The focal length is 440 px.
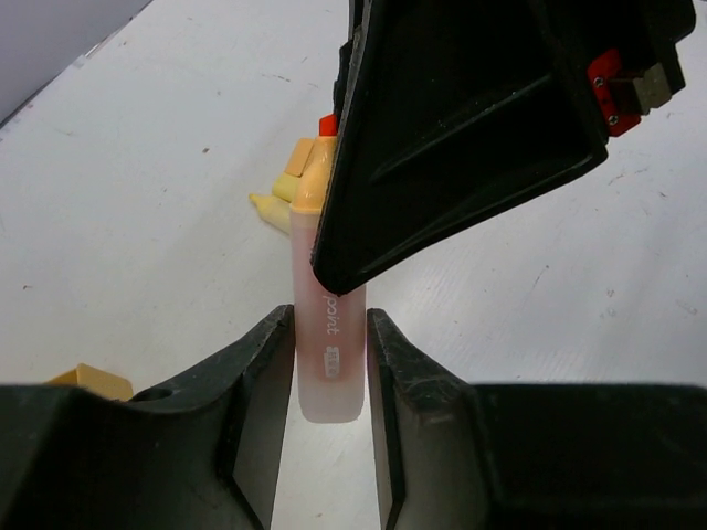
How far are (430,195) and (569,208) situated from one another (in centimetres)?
28.8

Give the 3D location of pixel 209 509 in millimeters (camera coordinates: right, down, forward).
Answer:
(-21, 37, 66)

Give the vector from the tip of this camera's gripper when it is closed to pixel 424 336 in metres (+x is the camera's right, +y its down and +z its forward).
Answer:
(0.066, 0.034, 0.180)

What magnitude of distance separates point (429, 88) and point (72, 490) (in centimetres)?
10.1

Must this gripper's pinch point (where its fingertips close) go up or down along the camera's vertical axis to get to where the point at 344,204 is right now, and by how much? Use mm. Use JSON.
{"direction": "up", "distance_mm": 34}

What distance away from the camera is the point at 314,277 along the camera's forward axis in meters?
0.14

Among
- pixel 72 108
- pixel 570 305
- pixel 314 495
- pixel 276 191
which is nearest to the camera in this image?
pixel 314 495

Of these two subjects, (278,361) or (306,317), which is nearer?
(278,361)

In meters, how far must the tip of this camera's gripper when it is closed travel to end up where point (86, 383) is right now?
0.22

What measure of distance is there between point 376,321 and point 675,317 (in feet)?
0.97

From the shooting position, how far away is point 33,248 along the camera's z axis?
1.335 ft

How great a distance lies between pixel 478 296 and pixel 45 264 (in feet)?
1.27

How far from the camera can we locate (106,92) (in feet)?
1.56

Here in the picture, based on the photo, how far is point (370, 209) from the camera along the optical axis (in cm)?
11.8

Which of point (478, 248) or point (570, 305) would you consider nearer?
point (570, 305)

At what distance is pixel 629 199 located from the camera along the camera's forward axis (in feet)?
1.14

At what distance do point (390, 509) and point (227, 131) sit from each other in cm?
41.8

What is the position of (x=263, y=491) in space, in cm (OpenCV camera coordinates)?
(-1.7, 4.7, 9.1)

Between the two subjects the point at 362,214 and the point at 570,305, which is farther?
the point at 570,305

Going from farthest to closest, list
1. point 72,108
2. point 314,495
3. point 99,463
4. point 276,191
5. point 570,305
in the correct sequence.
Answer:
1. point 72,108
2. point 276,191
3. point 570,305
4. point 314,495
5. point 99,463

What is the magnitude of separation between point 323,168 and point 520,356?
25.1 cm

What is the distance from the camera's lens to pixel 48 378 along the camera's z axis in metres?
0.35

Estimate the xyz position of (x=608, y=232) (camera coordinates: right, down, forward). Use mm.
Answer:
(208, -29, 341)

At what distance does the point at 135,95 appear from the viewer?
468 millimetres

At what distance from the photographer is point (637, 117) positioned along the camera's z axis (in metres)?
0.10

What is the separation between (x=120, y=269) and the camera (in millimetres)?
386

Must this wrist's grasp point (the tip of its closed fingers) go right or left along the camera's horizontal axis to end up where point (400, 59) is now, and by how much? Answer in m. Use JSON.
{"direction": "right", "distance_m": 0.018}
